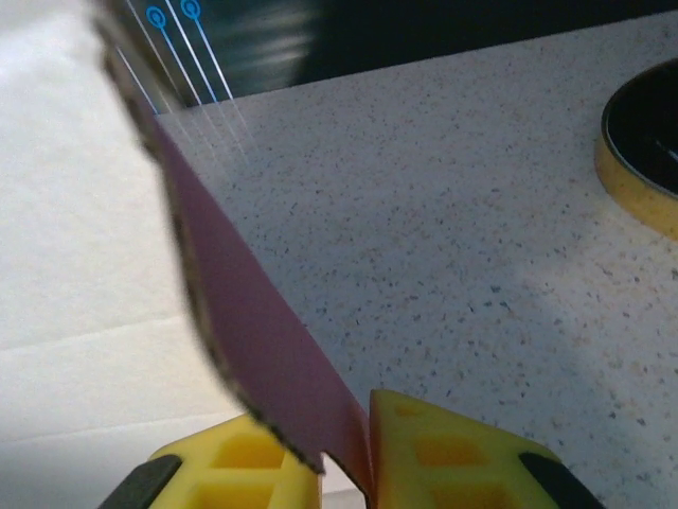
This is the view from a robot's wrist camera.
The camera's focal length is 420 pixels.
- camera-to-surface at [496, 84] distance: 12.1 inches.
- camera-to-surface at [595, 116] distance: 10.0 inches.
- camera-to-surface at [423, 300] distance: 7.8 inches.
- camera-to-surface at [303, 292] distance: 8.7 inches.
